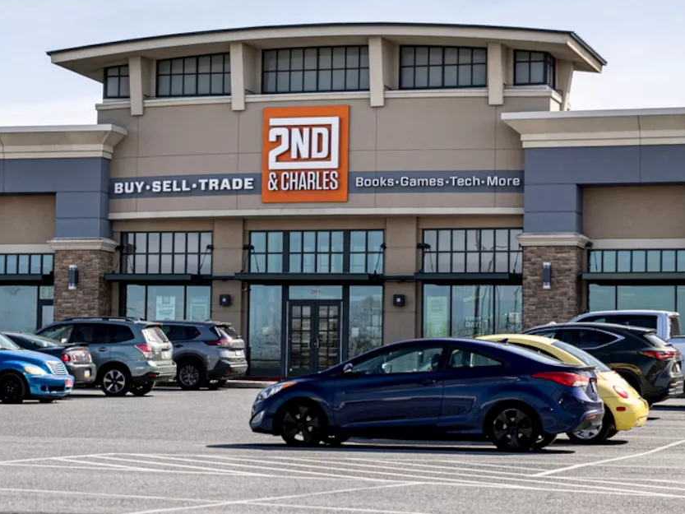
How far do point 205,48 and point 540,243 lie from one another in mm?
11588

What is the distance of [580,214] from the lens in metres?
40.1

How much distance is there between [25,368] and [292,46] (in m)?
18.3

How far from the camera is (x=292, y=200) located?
137 feet

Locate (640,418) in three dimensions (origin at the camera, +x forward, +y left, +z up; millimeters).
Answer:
(19335, -3946, -2137)

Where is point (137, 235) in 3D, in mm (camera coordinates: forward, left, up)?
(43855, 6201, 648)

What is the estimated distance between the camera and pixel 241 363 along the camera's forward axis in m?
35.3

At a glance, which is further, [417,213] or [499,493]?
[417,213]

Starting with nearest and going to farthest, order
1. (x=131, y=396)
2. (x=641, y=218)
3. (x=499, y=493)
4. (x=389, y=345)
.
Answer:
(x=499, y=493) → (x=389, y=345) → (x=131, y=396) → (x=641, y=218)

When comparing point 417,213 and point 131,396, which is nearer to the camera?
point 131,396

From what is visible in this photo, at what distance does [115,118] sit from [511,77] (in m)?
12.0

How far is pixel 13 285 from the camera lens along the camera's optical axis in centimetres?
4472

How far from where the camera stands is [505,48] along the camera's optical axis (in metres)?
41.0

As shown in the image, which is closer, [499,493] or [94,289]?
[499,493]

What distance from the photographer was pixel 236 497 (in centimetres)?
1231

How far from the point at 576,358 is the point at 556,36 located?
73.1 feet

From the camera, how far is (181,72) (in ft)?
144

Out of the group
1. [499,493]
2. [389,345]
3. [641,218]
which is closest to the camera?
[499,493]

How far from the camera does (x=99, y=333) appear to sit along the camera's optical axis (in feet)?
104

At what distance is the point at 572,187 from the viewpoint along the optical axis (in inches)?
1559

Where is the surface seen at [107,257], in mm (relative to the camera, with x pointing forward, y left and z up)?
(43402, 7051, 0)

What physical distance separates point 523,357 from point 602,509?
614 centimetres

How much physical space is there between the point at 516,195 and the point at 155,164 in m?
10.8
